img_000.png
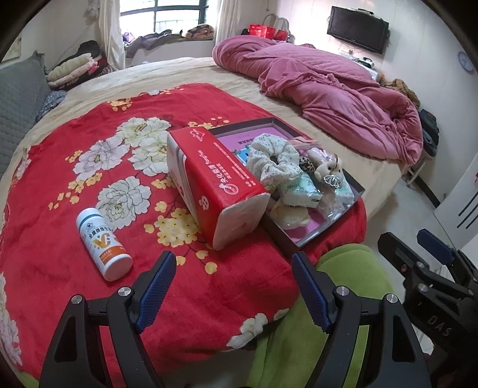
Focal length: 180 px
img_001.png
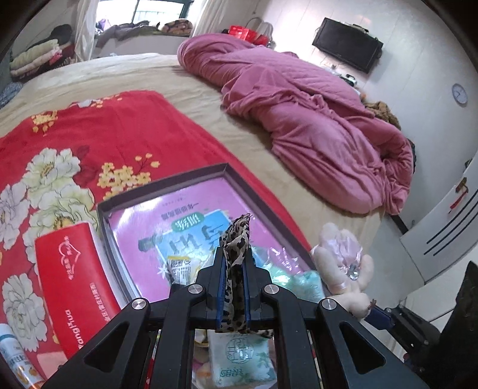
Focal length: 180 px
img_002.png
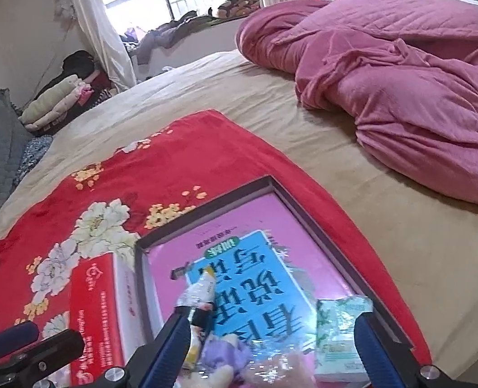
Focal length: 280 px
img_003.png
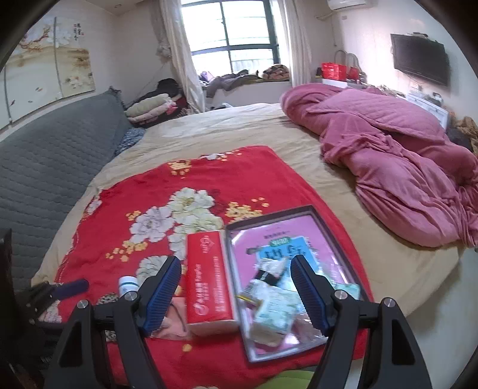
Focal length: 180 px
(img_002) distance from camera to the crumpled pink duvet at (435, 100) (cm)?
31.4 centimetres

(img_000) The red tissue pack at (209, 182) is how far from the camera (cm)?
20.6 centimetres

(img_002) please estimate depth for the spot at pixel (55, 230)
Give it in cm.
56.0 centimetres

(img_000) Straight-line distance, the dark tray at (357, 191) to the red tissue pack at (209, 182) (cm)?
30.9 centimetres

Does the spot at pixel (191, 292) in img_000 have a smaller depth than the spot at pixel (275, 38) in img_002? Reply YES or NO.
YES

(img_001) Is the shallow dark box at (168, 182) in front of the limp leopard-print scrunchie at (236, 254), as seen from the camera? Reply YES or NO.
NO

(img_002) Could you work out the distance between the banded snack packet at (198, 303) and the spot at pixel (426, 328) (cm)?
23.8 centimetres

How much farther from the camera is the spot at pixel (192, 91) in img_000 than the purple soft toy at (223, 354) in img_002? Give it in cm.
37.8 centimetres

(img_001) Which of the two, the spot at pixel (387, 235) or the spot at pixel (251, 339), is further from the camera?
The spot at pixel (387, 235)

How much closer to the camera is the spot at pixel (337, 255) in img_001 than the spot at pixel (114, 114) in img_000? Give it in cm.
32.1 centimetres

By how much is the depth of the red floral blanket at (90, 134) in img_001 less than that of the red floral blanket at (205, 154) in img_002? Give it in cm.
28.3 centimetres

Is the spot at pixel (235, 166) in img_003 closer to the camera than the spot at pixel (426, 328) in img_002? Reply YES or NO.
NO

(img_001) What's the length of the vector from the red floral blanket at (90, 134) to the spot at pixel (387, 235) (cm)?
224.1 centimetres

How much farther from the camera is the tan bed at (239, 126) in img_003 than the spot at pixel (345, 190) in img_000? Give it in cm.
80.9 centimetres

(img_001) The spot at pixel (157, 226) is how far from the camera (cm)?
23.2 centimetres

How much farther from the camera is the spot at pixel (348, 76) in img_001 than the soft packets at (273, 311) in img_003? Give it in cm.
117.7 centimetres

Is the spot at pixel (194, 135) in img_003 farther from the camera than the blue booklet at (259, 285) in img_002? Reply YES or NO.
YES

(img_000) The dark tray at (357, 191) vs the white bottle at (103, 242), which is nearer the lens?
The white bottle

